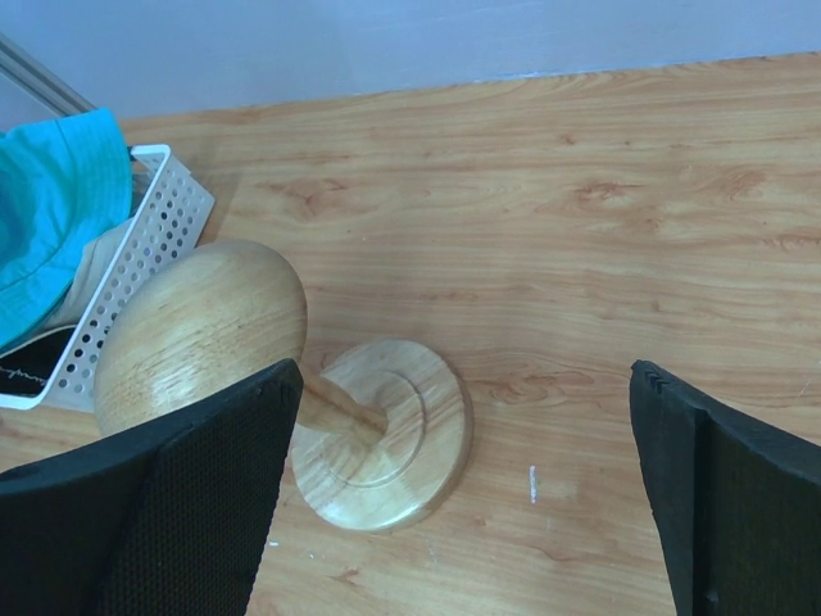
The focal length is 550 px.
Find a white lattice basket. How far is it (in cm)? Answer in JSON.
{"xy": [177, 202], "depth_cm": 60.4}
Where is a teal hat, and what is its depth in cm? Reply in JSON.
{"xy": [41, 176], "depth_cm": 56.4}
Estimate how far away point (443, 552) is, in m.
0.40
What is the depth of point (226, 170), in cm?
67.9
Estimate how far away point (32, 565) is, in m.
0.06
